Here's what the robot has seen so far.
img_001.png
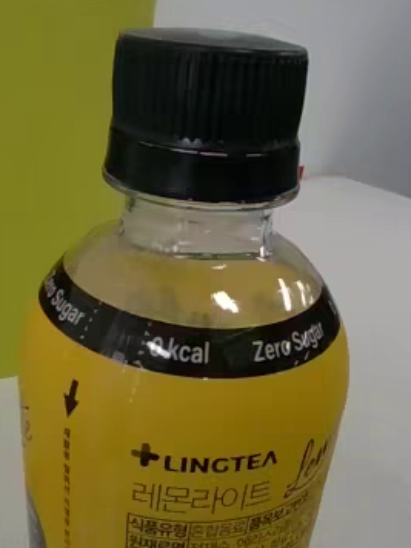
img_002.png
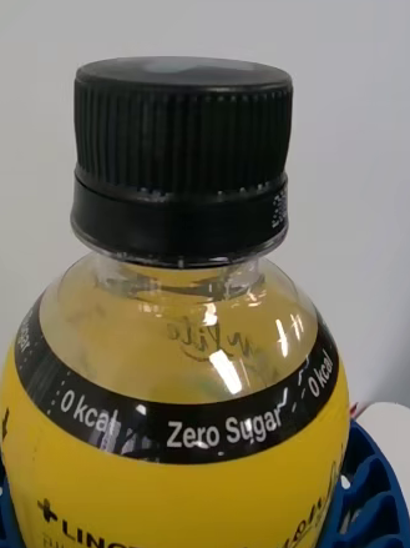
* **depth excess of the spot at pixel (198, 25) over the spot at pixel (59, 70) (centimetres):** 4
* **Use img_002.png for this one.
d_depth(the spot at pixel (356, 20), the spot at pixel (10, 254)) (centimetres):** 10
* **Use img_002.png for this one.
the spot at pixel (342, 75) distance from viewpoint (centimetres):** 32
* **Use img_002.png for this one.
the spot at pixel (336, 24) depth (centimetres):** 29
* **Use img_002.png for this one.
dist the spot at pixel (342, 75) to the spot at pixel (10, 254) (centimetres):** 24
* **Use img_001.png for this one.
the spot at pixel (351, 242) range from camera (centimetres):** 60
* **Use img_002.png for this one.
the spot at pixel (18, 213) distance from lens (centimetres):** 19
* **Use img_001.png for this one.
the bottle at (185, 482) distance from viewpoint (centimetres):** 9
